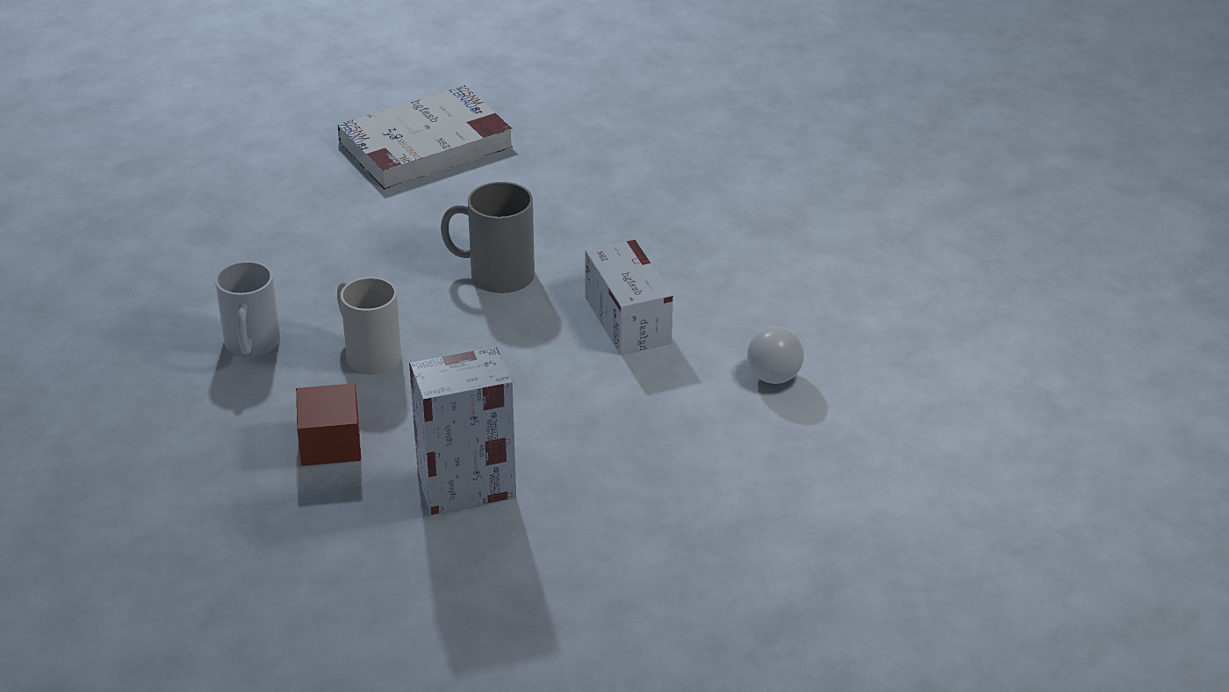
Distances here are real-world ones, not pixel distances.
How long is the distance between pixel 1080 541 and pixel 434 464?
27.36 inches

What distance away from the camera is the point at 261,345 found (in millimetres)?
2388

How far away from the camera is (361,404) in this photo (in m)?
2.324

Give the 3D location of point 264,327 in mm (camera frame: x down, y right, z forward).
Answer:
(-21, -414, 2377)

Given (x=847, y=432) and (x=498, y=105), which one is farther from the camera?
(x=498, y=105)

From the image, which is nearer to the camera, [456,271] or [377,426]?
[377,426]

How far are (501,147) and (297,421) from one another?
670 mm

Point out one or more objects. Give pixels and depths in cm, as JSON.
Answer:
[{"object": "box", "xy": [628, 297], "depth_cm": 236.8}, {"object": "ball", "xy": [775, 355], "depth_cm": 231.3}]

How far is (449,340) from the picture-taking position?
2420 millimetres

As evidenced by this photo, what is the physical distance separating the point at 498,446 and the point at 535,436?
0.458ft

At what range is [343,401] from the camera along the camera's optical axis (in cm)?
224.2

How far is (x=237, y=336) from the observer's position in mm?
2376

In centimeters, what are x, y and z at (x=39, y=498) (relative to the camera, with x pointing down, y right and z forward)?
(16.7, -63.0, 219.5)

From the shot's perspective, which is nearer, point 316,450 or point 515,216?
point 316,450

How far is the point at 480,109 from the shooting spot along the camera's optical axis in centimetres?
278.0

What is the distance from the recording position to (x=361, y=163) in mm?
2723

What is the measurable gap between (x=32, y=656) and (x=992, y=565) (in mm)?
991

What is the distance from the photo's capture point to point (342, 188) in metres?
2.678
